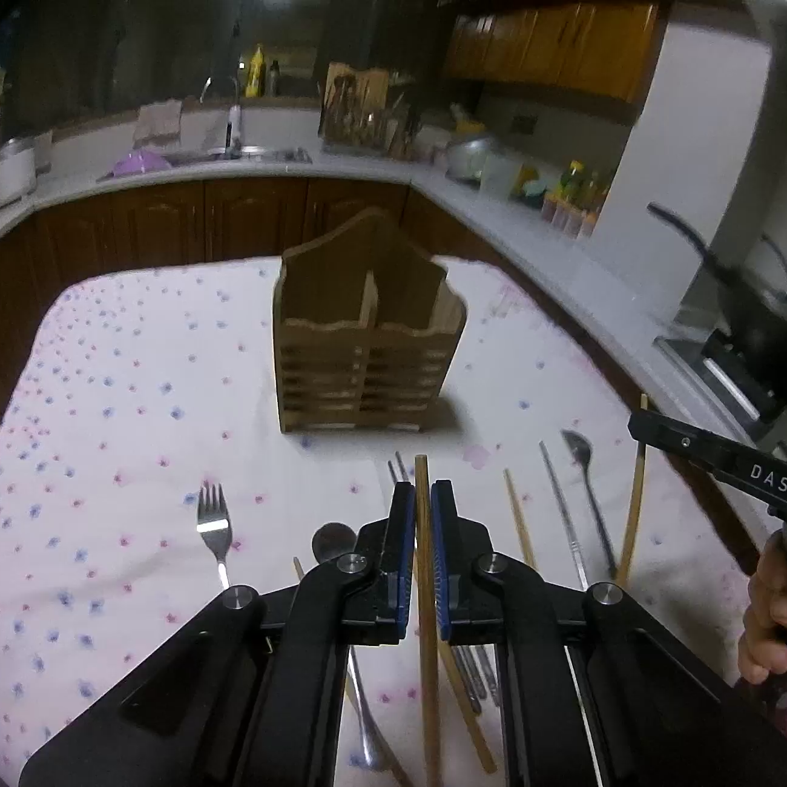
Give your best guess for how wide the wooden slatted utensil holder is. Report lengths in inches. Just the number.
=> 5.7
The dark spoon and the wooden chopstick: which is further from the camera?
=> wooden chopstick
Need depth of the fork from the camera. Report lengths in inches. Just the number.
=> 9.4
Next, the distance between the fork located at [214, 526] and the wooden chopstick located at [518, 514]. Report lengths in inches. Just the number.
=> 10.0
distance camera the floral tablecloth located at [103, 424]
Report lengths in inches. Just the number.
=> 10.4
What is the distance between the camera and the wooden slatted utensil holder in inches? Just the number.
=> 11.3
